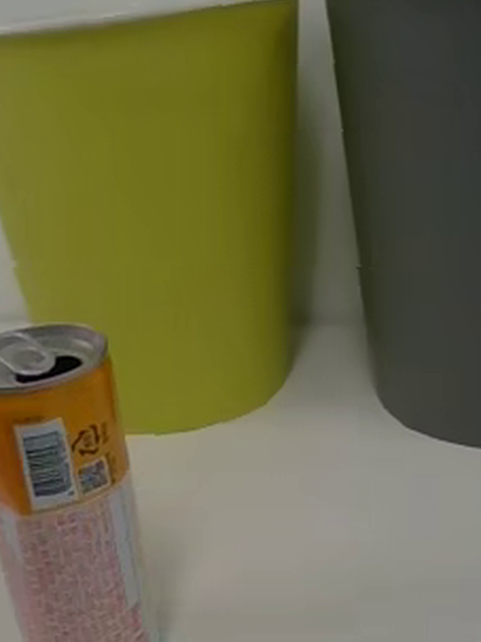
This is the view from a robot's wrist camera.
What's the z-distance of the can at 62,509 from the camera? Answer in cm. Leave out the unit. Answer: 26.0
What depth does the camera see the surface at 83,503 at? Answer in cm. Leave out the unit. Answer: 26.4
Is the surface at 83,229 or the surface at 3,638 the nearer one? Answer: surface at 3,638
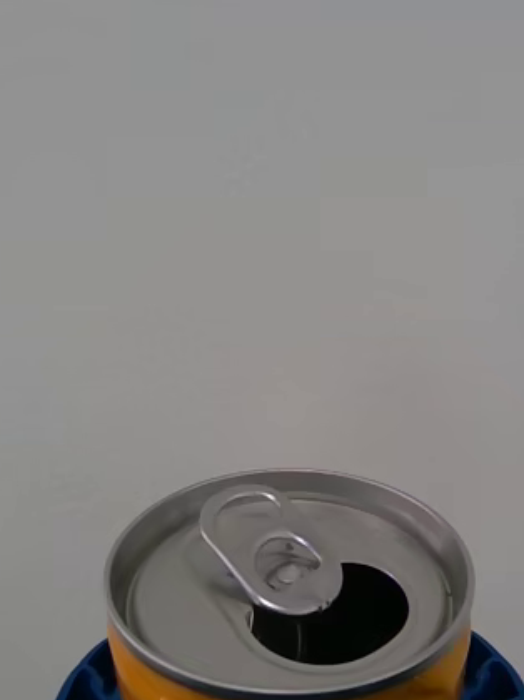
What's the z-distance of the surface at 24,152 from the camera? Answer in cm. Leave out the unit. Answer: 24.6
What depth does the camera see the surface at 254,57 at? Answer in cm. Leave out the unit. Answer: 23.3
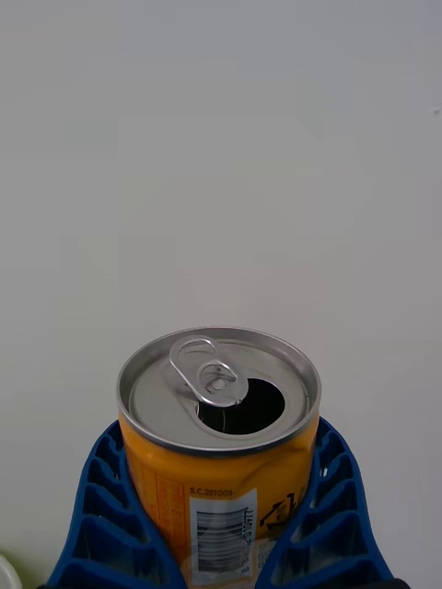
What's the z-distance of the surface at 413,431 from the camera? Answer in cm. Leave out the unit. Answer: 24.6
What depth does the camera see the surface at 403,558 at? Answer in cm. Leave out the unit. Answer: 25.8
